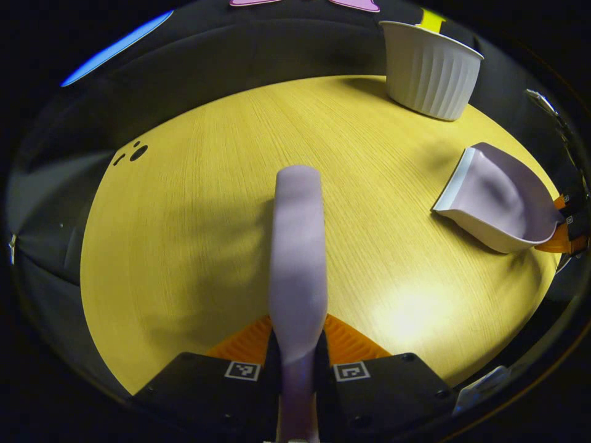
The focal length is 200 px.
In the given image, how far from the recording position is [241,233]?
18.5 cm

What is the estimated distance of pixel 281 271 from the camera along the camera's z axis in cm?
10.6

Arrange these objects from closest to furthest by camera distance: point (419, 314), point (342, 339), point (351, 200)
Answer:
point (342, 339), point (419, 314), point (351, 200)

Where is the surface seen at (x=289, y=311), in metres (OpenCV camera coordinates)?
(-0.003, 0.054, 0.095)

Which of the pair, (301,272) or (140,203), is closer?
(301,272)

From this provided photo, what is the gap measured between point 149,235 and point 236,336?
0.614ft

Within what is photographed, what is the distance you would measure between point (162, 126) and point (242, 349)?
505 mm

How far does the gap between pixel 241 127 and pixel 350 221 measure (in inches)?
9.43

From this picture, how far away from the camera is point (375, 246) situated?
16.9 cm

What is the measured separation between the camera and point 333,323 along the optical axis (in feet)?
0.368

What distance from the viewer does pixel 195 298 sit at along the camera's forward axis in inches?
6.21

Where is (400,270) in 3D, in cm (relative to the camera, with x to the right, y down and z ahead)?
(9.6, 5.0, 15.6)

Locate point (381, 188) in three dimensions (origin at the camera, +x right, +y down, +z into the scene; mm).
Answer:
(94, -41, 198)

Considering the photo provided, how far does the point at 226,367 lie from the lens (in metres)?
0.060

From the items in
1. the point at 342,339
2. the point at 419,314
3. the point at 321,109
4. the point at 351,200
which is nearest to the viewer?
the point at 342,339

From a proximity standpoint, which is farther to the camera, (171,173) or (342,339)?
(171,173)

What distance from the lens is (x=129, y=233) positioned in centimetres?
19.9

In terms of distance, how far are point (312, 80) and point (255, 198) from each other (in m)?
0.411

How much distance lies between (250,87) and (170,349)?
56.0 cm

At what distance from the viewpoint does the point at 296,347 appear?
86mm

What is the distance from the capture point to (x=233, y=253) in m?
0.176

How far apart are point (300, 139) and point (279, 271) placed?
209mm

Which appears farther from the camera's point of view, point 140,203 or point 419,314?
point 140,203
